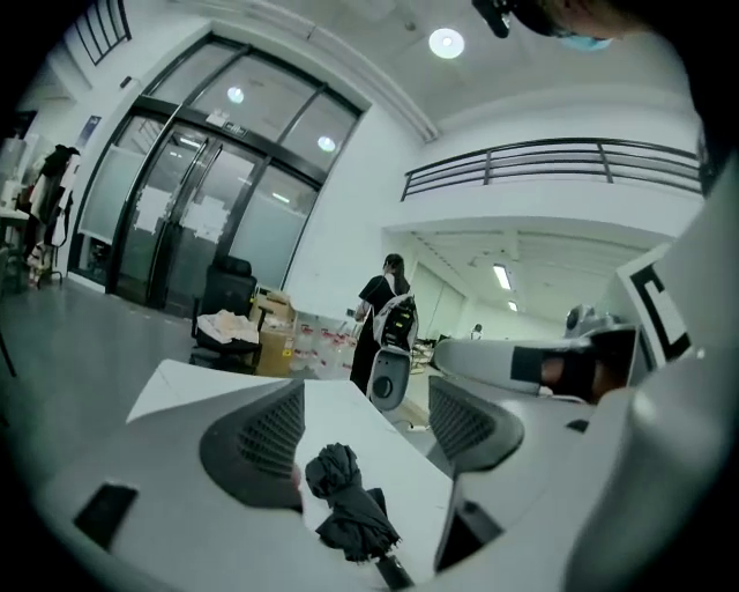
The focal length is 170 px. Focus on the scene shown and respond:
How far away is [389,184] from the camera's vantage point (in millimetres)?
2902

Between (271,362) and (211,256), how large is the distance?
5.359 feet

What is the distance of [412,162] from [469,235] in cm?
203.6

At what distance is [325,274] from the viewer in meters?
2.59

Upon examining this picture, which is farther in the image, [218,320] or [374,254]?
[374,254]

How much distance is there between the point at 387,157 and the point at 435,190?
1169mm

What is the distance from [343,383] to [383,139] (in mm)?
3824

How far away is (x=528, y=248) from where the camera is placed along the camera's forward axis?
1976mm

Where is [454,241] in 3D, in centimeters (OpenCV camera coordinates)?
(157.4, -99.3, 296.2)

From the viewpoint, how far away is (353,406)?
0.55m

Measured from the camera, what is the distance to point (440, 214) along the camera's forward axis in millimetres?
2076

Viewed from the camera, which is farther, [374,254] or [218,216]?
[374,254]

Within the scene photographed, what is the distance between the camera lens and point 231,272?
150.7 centimetres

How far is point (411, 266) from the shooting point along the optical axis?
11.933 ft

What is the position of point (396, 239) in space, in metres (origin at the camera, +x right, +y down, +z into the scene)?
(0.532, -1.061, 3.262)

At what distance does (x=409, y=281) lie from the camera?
144.19 inches

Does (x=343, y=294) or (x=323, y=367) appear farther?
(x=343, y=294)
